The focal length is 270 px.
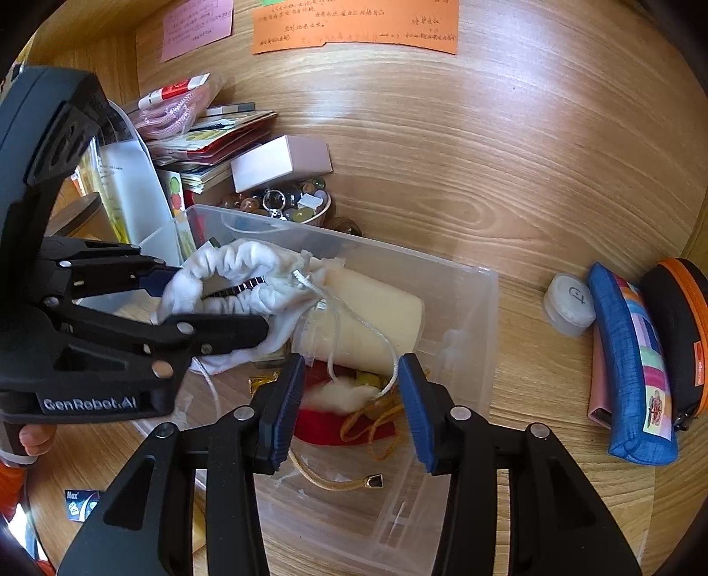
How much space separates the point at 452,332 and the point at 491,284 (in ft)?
0.187

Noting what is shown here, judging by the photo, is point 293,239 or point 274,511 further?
point 293,239

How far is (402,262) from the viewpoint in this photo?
167 millimetres

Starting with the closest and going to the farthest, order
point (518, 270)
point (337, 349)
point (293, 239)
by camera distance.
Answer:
point (337, 349)
point (293, 239)
point (518, 270)

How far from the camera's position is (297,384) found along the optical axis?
0.329 feet

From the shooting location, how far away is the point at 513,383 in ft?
0.586

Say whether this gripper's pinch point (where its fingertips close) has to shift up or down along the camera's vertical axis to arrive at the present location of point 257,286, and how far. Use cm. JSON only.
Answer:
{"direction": "up", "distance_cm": 4.1}

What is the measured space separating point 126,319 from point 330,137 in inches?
9.69

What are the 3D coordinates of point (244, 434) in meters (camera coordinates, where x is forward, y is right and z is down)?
(0.069, -0.031, 0.042)

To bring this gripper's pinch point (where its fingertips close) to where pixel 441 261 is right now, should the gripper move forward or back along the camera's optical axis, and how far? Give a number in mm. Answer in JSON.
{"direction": "forward", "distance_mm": 29}

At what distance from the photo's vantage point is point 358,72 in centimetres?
19.0

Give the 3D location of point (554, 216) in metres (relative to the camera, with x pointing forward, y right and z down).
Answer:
(0.202, 0.198, -0.076)

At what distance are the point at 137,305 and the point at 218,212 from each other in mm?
136

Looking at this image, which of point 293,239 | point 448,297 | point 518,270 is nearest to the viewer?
point 448,297

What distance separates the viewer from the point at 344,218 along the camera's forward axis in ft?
0.977

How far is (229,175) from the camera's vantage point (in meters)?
0.233

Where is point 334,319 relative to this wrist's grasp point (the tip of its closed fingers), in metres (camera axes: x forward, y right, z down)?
(0.013, -0.009, -0.024)

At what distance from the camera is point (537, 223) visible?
0.215m

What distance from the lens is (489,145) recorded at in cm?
19.3

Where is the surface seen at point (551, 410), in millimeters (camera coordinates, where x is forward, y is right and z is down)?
(158, 158, 91)

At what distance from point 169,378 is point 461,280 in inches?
6.20

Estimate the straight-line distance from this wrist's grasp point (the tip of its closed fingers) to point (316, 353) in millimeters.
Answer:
27

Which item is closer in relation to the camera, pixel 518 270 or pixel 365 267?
pixel 365 267

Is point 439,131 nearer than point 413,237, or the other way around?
point 439,131

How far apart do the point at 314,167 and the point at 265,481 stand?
253 mm

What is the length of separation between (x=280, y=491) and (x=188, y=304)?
0.117m

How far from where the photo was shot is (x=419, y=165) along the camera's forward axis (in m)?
0.232
